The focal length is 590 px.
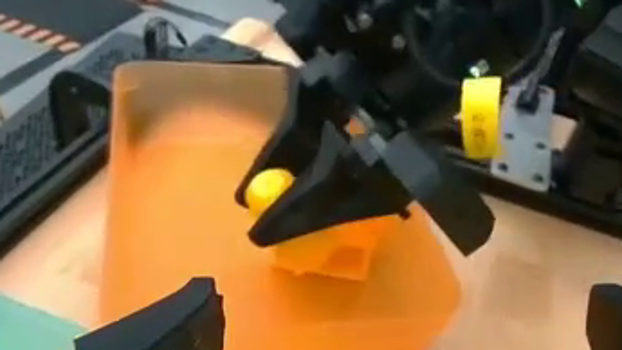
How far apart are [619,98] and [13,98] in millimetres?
1932

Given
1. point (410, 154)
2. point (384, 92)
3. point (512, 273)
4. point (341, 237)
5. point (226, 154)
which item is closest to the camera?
point (410, 154)

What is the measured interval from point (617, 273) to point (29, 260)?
0.421 m

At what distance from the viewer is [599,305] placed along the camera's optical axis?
0.098 metres

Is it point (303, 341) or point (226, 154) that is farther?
point (226, 154)

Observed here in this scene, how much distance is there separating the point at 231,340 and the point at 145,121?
9.78 inches

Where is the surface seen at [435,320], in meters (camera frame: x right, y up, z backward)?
(0.067, -0.078, -0.306)

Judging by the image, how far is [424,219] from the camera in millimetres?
368

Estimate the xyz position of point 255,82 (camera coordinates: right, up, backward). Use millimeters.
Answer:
(-44, 75, -487)

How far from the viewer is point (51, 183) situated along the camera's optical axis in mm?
405

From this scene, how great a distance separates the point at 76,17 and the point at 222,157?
7.196 feet

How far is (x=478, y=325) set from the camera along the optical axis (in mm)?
379

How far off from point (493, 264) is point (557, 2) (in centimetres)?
21.5

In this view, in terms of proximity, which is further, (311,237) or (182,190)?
(182,190)

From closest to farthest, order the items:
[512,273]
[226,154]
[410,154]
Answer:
[410,154]
[512,273]
[226,154]

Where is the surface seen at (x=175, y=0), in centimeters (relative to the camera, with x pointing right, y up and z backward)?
(-58.3, 75.5, -265.8)

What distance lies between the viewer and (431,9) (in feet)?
0.898

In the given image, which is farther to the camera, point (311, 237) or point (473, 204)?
point (311, 237)

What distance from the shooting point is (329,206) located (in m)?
0.291

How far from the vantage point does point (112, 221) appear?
337 mm

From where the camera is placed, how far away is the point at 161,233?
1.333 feet

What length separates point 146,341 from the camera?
0.259 ft
